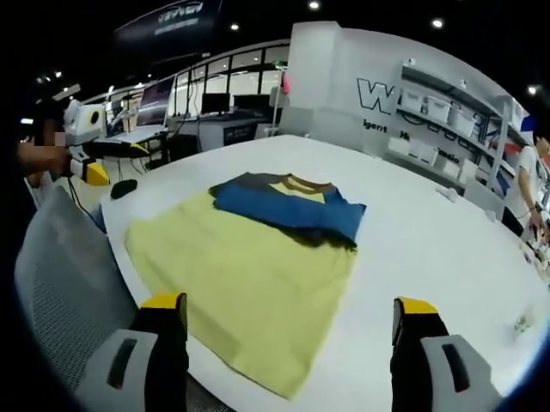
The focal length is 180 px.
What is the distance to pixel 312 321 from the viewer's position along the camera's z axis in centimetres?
18.5

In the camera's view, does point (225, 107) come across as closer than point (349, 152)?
No

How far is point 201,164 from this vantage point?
579mm

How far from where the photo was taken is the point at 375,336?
0.543ft

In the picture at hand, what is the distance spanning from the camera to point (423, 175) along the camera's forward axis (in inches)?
75.94

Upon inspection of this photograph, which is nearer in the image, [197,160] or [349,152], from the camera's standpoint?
[197,160]

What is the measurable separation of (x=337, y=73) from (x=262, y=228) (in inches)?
112.23

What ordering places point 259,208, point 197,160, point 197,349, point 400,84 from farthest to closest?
point 400,84, point 197,160, point 259,208, point 197,349

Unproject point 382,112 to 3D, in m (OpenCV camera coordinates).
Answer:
(1.389, -1.452, 2.018)

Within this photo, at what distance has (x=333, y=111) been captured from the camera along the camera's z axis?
1427 mm

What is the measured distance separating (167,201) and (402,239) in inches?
21.20

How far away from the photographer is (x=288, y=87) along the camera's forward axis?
227.0cm

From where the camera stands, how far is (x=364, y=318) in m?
0.189

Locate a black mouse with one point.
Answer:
(125, 189)

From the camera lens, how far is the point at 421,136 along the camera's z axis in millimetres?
1835

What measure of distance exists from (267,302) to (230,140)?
2381 millimetres

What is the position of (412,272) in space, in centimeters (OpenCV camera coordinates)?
(22.6, 10.2, 25.3)

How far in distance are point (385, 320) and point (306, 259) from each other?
0.149 metres
